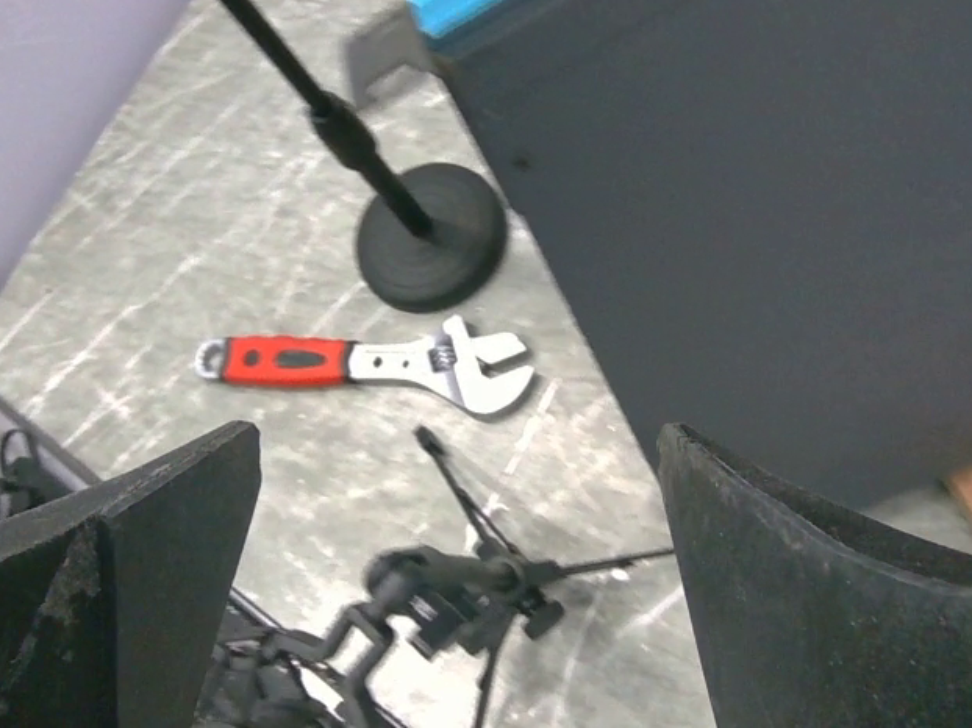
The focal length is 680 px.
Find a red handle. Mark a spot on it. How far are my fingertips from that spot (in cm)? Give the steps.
Where the fingertips would meet: at (454, 435), depth ≈ 14.9 cm
Red handle: at (268, 361), depth ≈ 47.0 cm
Ahead = object depth − fingertip depth = 47.0 − 14.9 = 32.1 cm
Right of the fingertips ≈ -14.2 cm
Down from the fingertips ≈ -1.1 cm
Straight-line distance = √(ahead² + right² + down²) = √(32.1² + (-14.2)² + (-1.1)²) = 35.1 cm
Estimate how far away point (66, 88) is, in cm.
62.5
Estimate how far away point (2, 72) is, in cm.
57.7
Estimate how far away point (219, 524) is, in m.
0.127
